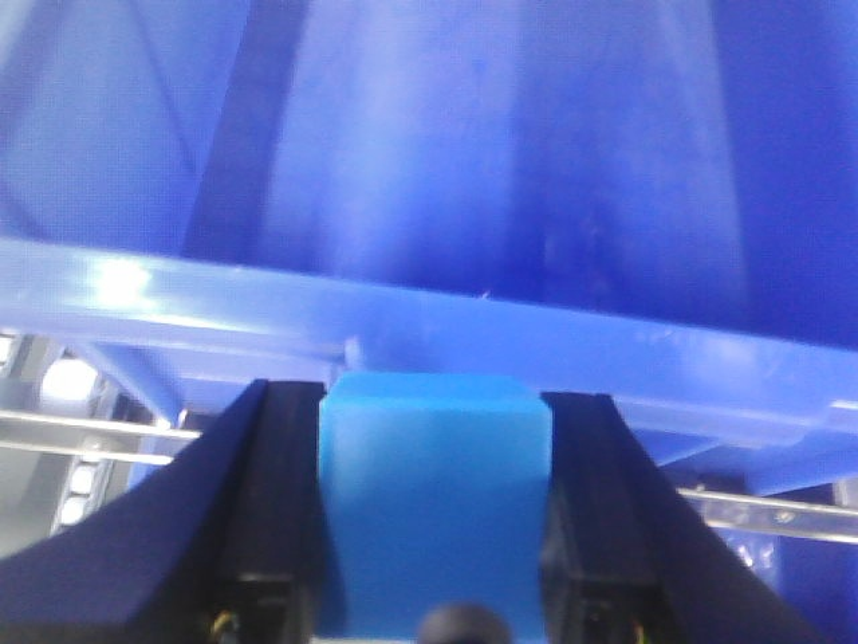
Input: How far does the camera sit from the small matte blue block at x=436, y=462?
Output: 94 mm.
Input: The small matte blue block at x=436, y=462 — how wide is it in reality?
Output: 31 mm.
